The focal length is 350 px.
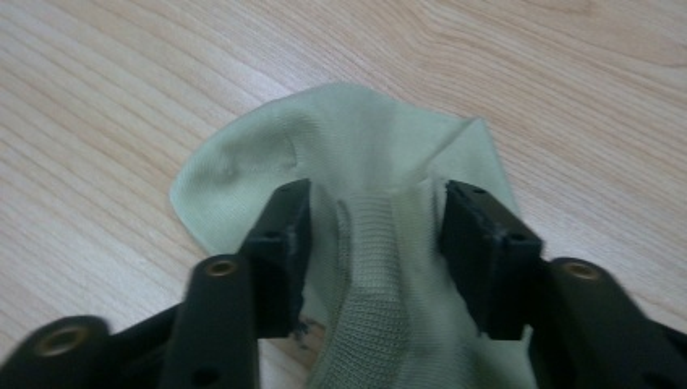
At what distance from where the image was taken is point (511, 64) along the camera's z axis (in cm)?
13.2

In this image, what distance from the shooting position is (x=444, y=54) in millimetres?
132

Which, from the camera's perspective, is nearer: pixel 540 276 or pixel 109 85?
pixel 540 276

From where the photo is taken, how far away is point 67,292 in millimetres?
105

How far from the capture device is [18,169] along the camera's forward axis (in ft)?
0.378

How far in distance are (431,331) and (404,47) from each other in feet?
0.329

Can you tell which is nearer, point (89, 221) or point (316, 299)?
point (316, 299)

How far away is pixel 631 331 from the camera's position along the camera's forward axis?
0.170 ft

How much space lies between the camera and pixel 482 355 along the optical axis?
3.41 inches

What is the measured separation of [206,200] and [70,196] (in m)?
0.053

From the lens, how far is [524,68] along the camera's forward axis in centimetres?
13.2

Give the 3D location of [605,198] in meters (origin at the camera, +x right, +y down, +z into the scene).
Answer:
(0.088, 0.001, 0.118)

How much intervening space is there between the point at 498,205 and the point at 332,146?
44mm

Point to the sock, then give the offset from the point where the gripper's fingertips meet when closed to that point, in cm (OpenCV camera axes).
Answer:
(341,153), offset (-0.9, -1.8, -1.5)

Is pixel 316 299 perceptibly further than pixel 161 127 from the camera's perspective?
No

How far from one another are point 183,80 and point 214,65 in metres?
0.012

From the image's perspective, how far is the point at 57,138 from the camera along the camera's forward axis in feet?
0.389

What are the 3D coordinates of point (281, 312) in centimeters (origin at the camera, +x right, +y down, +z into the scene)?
(-1.2, 2.4, 7.0)
